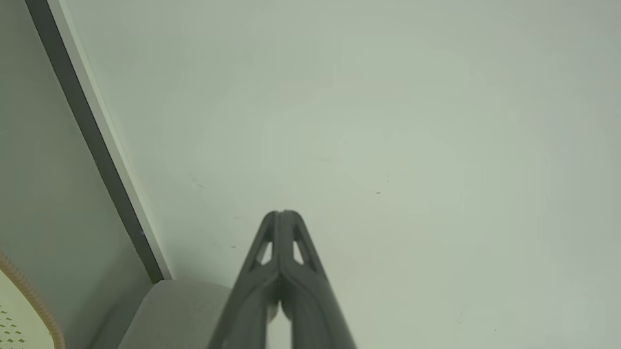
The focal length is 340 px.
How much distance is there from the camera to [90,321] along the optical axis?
0.602 meters

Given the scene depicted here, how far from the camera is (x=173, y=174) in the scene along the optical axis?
2.153 ft

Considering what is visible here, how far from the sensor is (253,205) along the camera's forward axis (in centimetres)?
70.1

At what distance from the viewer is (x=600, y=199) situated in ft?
1.972

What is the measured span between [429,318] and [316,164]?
460 mm

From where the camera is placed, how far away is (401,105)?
0.609 meters

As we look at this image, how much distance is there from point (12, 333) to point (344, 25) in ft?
2.083

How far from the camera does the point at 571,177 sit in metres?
0.583

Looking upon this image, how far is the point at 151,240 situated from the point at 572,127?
0.829 meters

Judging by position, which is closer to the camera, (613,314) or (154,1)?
(154,1)

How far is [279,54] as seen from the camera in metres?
0.568

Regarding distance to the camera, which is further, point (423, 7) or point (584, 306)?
point (584, 306)

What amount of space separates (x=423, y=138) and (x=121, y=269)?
0.709 m

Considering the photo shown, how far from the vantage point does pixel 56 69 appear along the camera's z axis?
1.795 ft

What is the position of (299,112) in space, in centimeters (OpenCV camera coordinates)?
(-2.0, -11.2, 61.5)

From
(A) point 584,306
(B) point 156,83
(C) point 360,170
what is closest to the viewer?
(B) point 156,83

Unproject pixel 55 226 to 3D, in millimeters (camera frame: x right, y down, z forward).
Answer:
(-465, 93, 548)

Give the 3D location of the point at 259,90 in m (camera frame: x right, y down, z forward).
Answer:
(-0.089, -0.146, 0.592)

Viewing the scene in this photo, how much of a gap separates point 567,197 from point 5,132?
37.07 inches

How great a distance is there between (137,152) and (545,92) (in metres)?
0.701

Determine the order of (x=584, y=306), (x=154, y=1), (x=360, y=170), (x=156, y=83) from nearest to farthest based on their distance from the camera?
(x=154, y=1)
(x=156, y=83)
(x=360, y=170)
(x=584, y=306)

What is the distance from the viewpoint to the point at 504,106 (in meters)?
0.541

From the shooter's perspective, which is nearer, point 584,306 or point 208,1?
point 208,1
